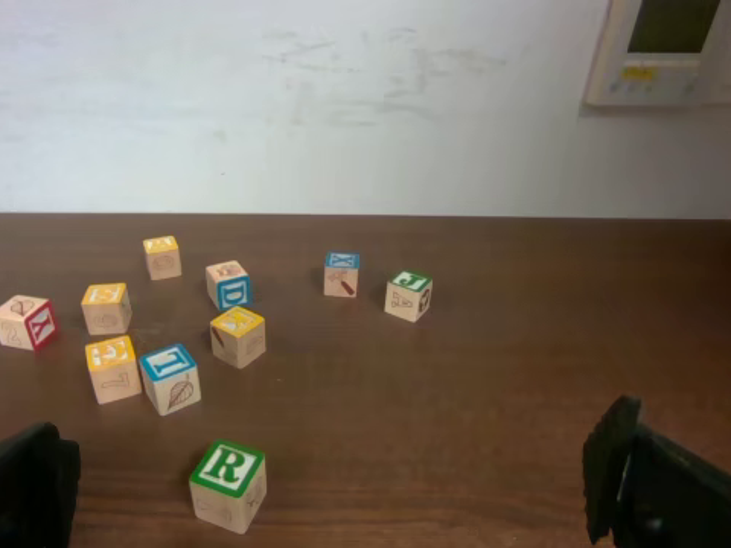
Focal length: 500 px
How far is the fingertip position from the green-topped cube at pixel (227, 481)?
I estimate 17.5 cm.
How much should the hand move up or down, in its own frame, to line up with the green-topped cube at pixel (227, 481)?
The gripper should go 12.9 cm down.
